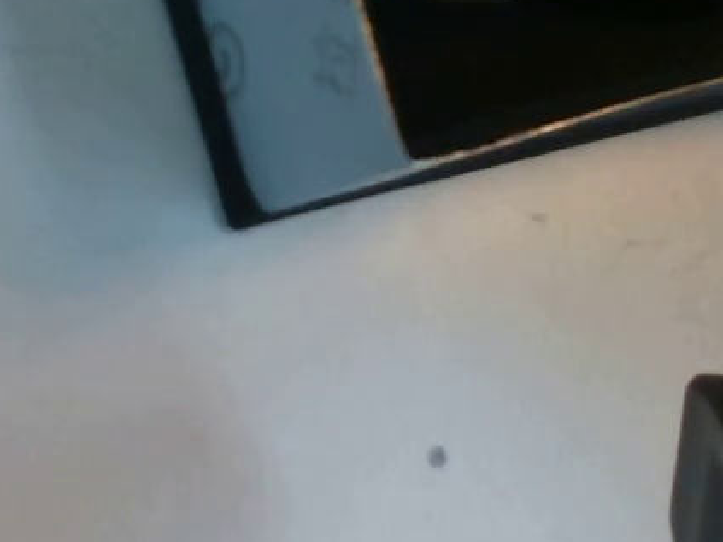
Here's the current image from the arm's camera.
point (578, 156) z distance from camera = 6.3 inches
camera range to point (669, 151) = 6.7 inches
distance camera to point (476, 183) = 5.8 inches
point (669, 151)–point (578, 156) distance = 0.8 inches
